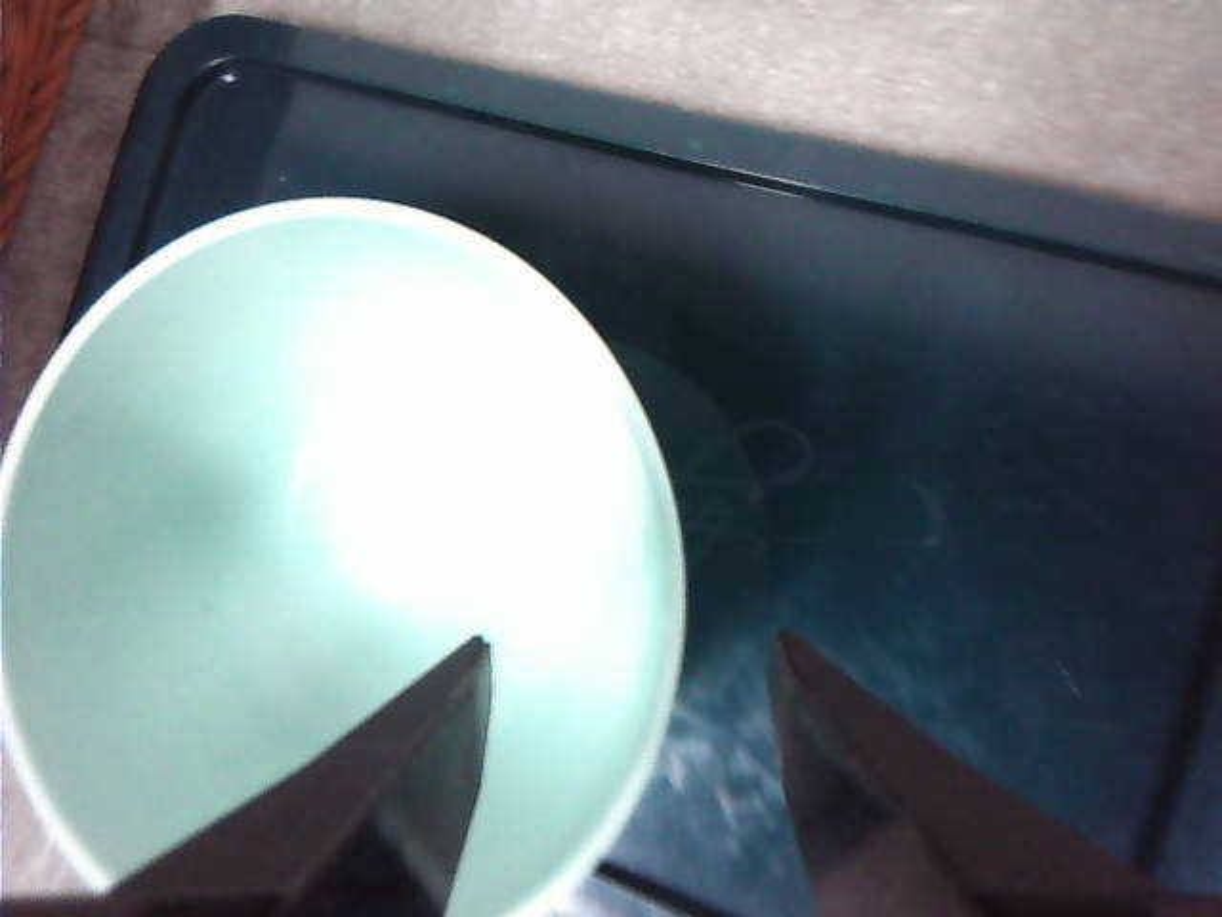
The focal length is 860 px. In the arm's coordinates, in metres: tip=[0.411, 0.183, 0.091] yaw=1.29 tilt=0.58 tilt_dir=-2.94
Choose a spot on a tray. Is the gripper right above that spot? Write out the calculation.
Tray: at (927, 383)
Going straight down, the gripper lands at: (649, 657)
Offset right in the picture ~ 0.044 m
Offset up in the picture ~ 0.049 m
Picture right, in the arm's axes = (cos(yaw), sin(yaw)) = (cos(1.29), sin(1.29)) = (0.277, 0.961)
Picture up, in the arm's axes = (-sin(yaw), cos(yaw)) = (-0.961, 0.277)
Move = offset right * picture right + offset up * picture up = 0.044 * (0.277, 0.961) + 0.049 * (-0.961, 0.277) = (-0.035, 0.056) m
Goal = tip + move = (0.411, 0.183) + (-0.035, 0.056) = (0.376, 0.239) m
Distance to move = sqrt((-0.035)**2 + 0.056**2) = 0.066 m
Lined up (within 0.02 m)? 0.066 >= 0.02, so no
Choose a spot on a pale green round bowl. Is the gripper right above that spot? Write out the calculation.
Pale green round bowl: at (333, 447)
Going straight down, the gripper lands at: (649, 657)
Offset right in the picture ~ -0.080 m
Offset up in the picture ~ 0.039 m
Picture right, in the arm's axes = (cos(yaw), sin(yaw)) = (cos(1.29), sin(1.29)) = (0.277, 0.961)
Picture up, in the arm's axes = (-sin(yaw), cos(yaw)) = (-0.961, 0.277)
Move = offset right * picture right + offset up * picture up = -0.080 * (0.277, 0.961) + 0.039 * (-0.961, 0.277) = (-0.060, -0.066) m
Goal = tip + move = (0.411, 0.183) + (-0.060, -0.066) = (0.351, 0.117) m
Distance to move = sqrt((-0.060)**2 + (-0.066)**2) = 0.089 m
Lined up (within 0.02 m)? 0.089 >= 0.02, so no
